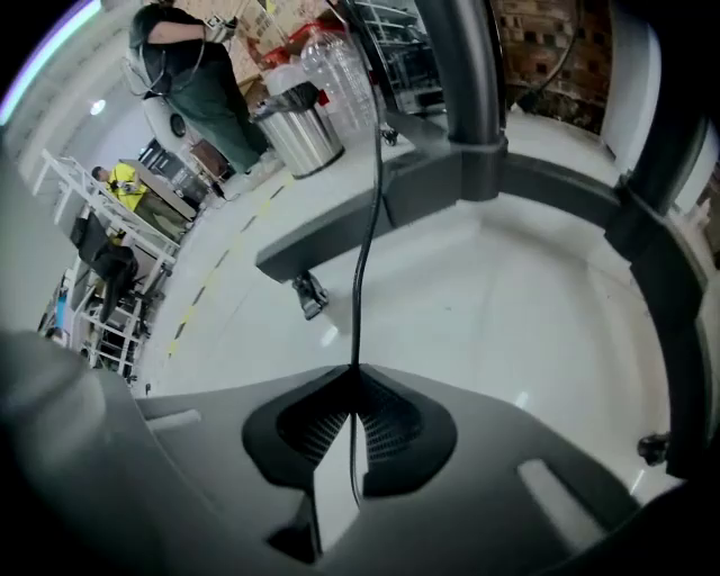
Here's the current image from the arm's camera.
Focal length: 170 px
Prompt: Compute the depth of the spot at 216,246 in camera coordinates. A rough figure will do.
Response: ~657 mm

Prompt: What's the straight distance from the caster at 308,296 over to the spot at 345,170? A rough figure will do.
Response: ~457 mm

Prompt: From this vantage point, how far off is the spot at 515,313? A rough figure will do.
Response: ~162 mm

Prompt: quick check: the spot at 345,170 or the spot at 384,344 closer to cam?
Response: The spot at 384,344

